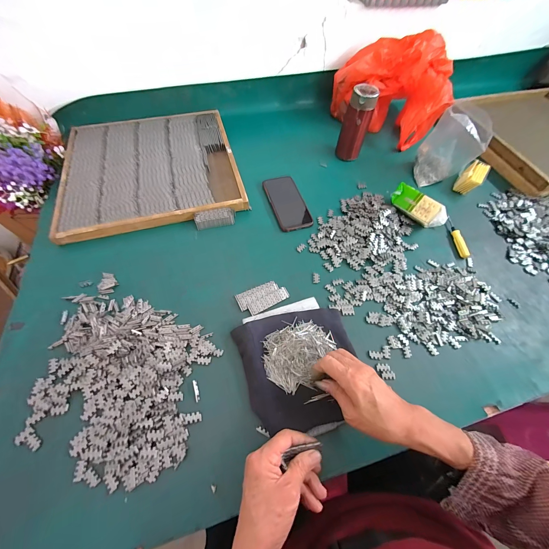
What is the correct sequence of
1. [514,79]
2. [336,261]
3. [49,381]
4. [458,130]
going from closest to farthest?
[49,381], [336,261], [458,130], [514,79]

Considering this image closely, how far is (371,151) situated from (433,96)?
0.577 ft

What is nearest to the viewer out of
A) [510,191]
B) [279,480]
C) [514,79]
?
[279,480]

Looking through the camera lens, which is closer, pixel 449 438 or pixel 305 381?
pixel 449 438

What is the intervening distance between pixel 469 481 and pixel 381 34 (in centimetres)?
98.4

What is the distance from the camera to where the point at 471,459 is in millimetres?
274

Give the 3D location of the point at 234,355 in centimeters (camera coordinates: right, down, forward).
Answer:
(-6.6, 13.1, 41.5)

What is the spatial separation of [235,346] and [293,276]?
0.17 m

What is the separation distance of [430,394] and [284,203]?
1.478 ft

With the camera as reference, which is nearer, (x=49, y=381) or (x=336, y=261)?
(x=49, y=381)

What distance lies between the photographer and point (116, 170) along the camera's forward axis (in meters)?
0.60

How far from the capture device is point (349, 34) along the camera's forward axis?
700 millimetres

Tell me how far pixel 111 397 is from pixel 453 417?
50.8 cm

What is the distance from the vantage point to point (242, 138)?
0.69 m

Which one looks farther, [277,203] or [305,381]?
[277,203]

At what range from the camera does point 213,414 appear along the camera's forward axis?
0.37 m

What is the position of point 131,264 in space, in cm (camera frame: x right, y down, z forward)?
(-27.6, -2.0, 49.0)

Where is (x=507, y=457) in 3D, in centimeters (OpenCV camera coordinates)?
(24.7, 19.4, 27.3)

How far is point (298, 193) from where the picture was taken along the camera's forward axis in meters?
0.60

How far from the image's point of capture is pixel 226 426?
365 millimetres

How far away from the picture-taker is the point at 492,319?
1.520ft

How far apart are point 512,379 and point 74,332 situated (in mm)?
716

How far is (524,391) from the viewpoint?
1.327 ft
